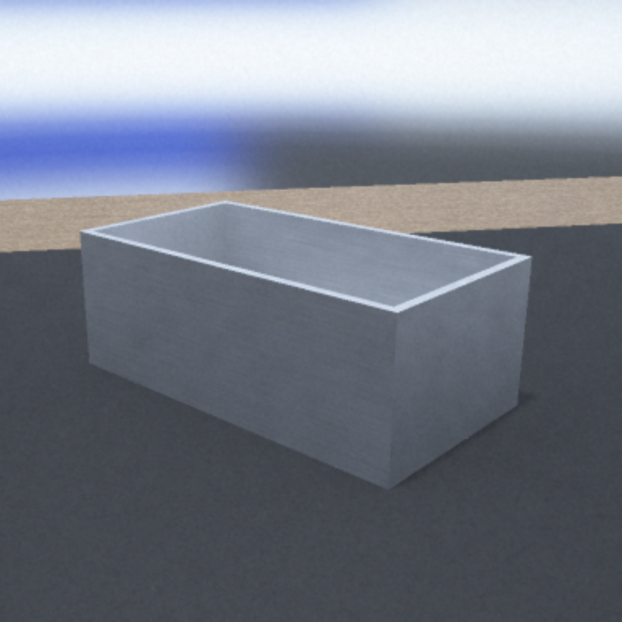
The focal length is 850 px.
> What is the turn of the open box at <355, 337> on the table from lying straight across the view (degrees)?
40
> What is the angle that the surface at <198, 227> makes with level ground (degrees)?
90
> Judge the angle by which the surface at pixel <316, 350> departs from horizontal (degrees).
90
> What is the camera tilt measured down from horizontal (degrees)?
19
